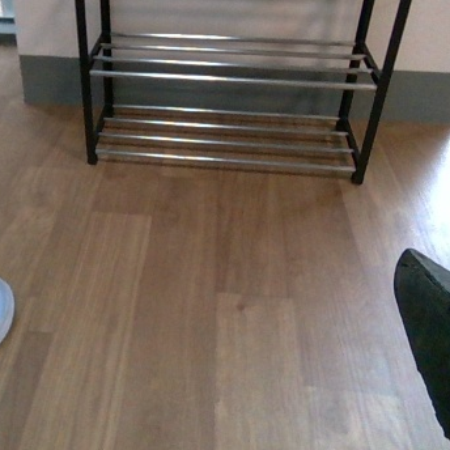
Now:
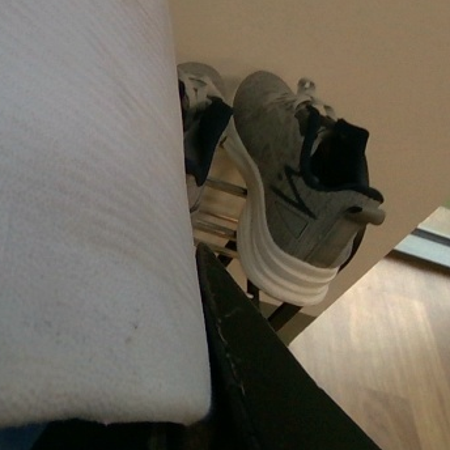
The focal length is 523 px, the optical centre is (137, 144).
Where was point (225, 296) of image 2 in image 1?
on the gripper
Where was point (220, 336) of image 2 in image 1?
on the gripper
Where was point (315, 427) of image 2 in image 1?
on the gripper
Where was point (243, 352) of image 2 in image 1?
on the gripper
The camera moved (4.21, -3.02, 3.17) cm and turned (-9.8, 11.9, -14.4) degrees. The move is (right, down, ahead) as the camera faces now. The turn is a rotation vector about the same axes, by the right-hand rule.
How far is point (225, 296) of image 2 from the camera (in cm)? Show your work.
Same point in image 1: it moves with the camera, so can't triangulate
Depth ≈ 7.4 cm
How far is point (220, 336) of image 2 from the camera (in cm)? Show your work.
Same point in image 1: it moves with the camera, so can't triangulate
Depth ≈ 6.9 cm
